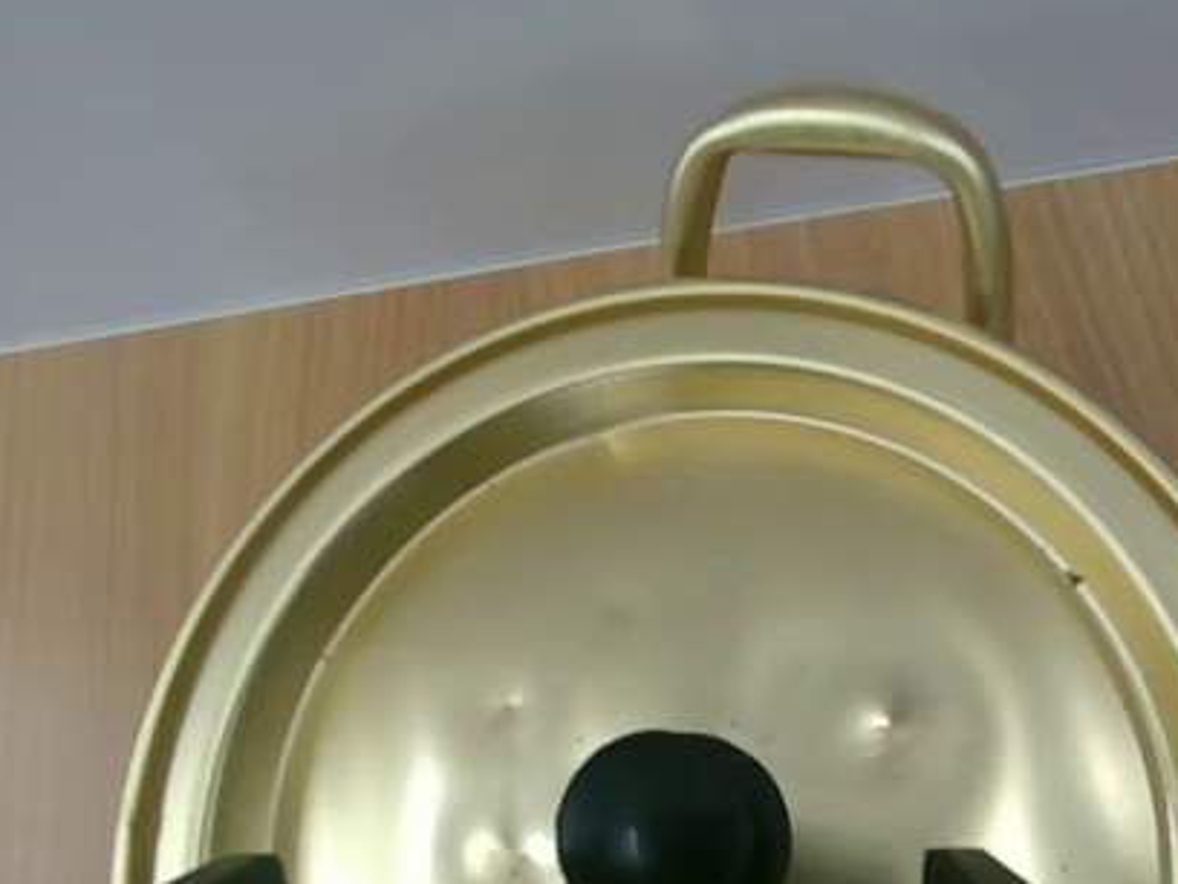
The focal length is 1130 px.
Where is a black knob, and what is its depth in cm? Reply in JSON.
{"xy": [677, 836], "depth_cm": 13.1}
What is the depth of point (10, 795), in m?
0.257
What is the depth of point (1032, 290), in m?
0.240
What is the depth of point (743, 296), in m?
0.168
